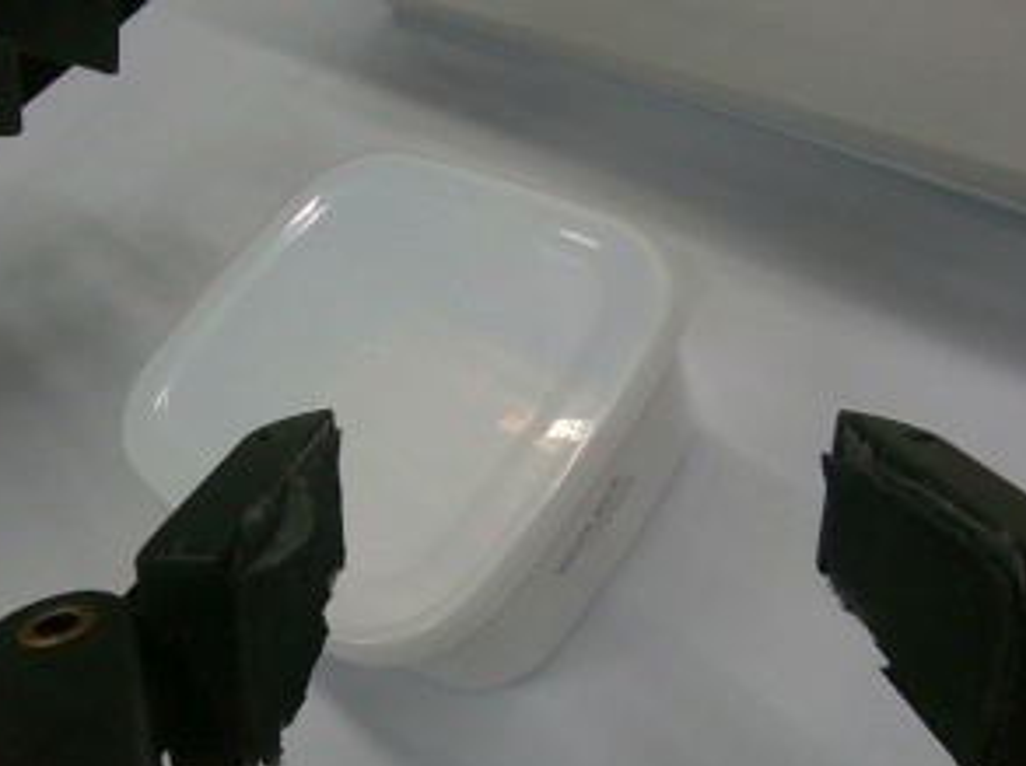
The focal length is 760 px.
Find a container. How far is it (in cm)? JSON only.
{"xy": [407, 383], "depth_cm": 17.4}
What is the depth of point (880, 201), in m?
0.233
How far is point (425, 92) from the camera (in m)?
0.332
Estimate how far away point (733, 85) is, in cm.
25.9
